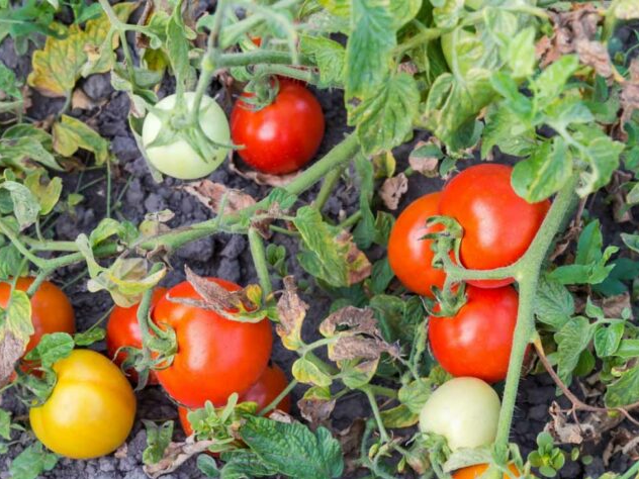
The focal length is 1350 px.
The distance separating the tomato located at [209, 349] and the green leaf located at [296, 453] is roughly 3.3 in.
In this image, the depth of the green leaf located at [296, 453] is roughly 32.4 in.
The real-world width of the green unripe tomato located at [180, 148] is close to 2.1 in.
